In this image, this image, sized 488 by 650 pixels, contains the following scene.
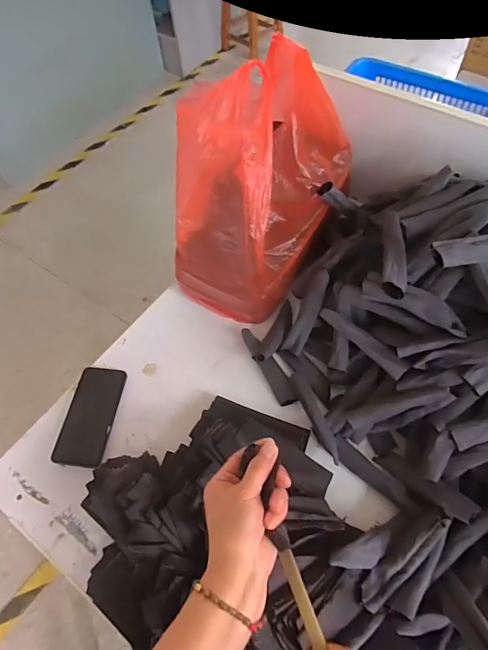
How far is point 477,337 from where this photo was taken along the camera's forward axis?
1.804ft

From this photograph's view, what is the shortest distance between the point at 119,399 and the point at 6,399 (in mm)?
1059

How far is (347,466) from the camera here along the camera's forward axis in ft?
2.120

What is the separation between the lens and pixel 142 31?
2376mm

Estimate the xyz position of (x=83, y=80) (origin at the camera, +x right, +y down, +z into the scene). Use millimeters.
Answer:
(-838, -1277, 2208)

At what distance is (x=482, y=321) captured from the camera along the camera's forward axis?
1.853ft

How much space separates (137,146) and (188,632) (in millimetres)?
2539

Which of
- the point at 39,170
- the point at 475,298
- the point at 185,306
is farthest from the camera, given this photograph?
the point at 39,170

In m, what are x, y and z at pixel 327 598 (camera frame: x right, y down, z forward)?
(0.100, 0.330, 0.510)

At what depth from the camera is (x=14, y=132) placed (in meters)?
2.152

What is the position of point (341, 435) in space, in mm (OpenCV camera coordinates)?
(151, 171, 656)

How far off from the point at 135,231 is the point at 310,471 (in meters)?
2.237

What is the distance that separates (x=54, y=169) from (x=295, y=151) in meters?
2.018

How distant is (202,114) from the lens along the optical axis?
0.598 metres

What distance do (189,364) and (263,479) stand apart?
36.5cm

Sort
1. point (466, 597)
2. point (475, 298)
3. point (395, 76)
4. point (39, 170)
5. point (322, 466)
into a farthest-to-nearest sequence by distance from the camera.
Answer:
1. point (39, 170)
2. point (395, 76)
3. point (322, 466)
4. point (475, 298)
5. point (466, 597)

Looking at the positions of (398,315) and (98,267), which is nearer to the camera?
(398,315)

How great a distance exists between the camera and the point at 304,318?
720 mm

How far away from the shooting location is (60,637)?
45.41 inches

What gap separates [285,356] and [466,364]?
28.7cm

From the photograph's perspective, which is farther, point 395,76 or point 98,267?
point 98,267

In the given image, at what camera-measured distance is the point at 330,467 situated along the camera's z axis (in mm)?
641

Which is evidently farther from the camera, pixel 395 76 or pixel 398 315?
pixel 395 76
